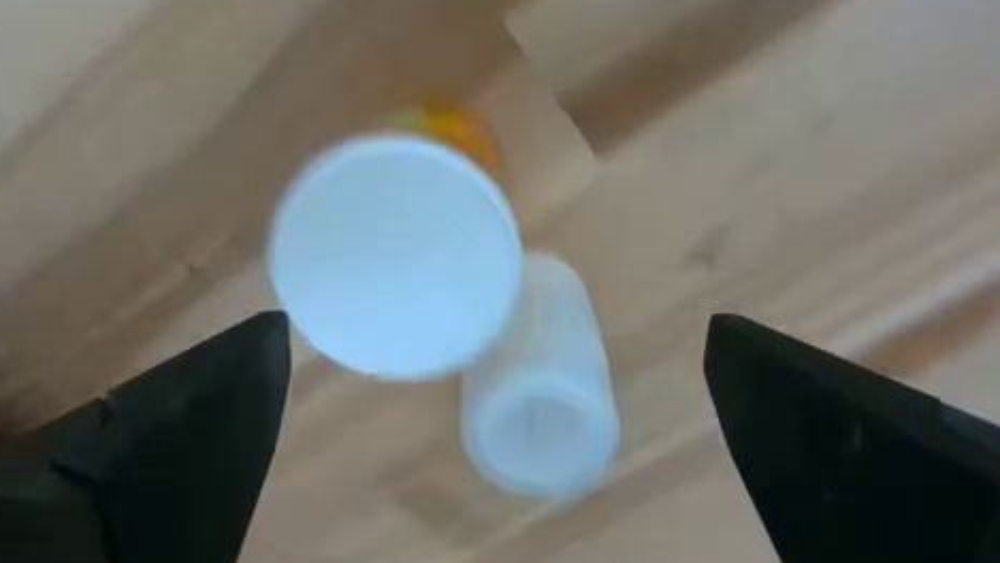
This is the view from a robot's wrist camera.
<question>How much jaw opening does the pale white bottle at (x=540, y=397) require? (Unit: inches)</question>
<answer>Around 1.2 inches</answer>
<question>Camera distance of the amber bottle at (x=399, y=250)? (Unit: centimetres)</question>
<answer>Around 10.8 centimetres</answer>
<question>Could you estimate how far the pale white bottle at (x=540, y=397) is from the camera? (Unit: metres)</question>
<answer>Around 0.132 metres</answer>
